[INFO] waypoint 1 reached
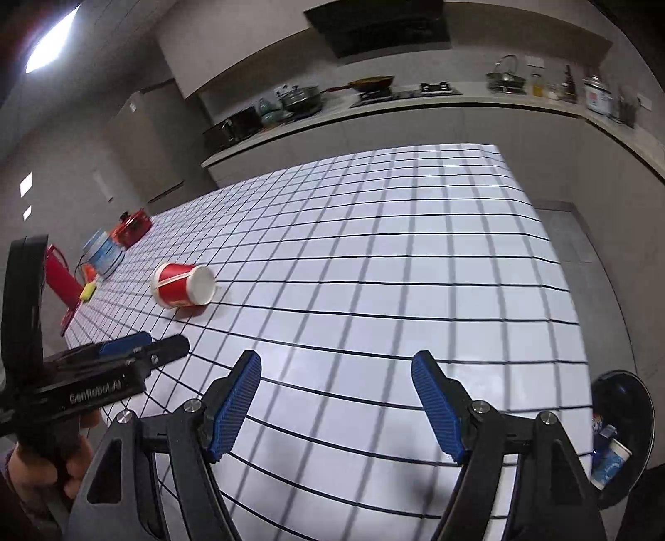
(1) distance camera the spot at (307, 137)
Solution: Approx. 151.0cm
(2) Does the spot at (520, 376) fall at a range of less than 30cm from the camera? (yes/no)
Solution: Yes
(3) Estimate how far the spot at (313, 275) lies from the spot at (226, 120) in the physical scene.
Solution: Approx. 212.5cm
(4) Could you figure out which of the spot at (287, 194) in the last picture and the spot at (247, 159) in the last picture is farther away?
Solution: The spot at (247, 159) in the last picture
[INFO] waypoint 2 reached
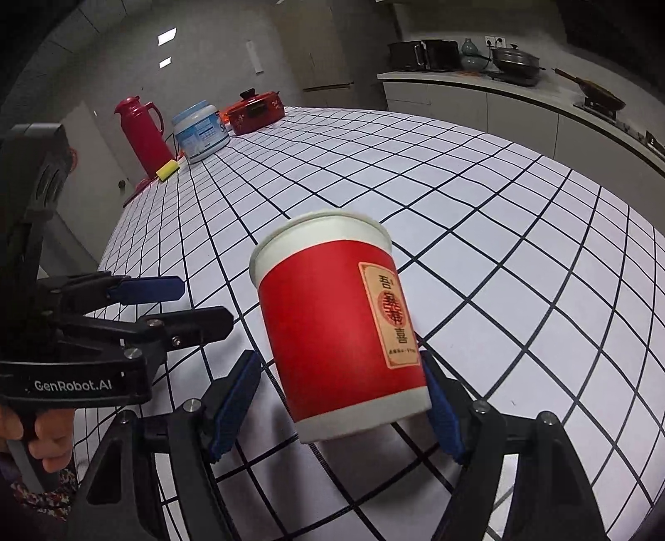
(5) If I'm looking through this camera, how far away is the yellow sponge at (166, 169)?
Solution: Approx. 58.9cm
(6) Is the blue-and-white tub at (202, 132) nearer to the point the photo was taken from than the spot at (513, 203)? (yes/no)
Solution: No
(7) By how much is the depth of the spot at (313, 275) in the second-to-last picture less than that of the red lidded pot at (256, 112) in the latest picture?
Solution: 26.2cm
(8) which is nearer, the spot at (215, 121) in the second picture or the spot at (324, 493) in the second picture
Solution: The spot at (324, 493) in the second picture
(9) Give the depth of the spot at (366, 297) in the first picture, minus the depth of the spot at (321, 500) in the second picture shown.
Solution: 15.3cm
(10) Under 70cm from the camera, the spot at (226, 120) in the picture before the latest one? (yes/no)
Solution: No
